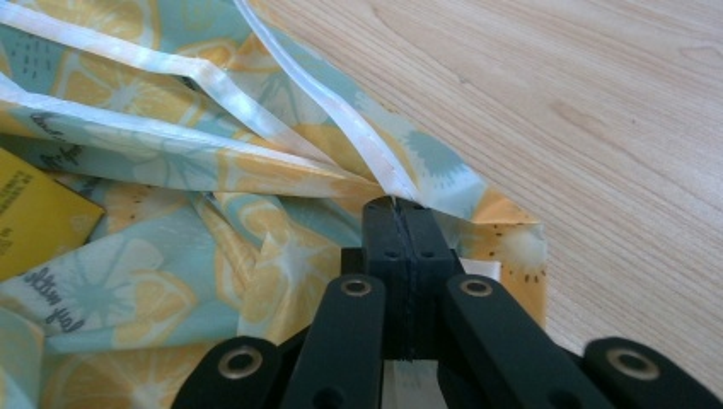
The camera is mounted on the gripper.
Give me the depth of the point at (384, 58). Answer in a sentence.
That's 15.4 centimeters.
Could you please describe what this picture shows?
A black gripper is positioned at a crumpled, fruit-patterned item with white edging, which lies on a light wood-grain surface with a yellow object at the left.
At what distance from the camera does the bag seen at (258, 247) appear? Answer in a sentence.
Its depth is about 9.9 centimeters.
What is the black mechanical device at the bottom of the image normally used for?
It is normally used for grasping and holding objects.
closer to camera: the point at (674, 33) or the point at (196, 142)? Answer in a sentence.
The closer one is the point at (196, 142).
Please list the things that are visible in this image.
Fruit-patterned fabric-like item, yellow object, black gripper, wooden surface
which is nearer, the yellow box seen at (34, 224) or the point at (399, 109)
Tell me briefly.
Closer: the yellow box seen at (34, 224)
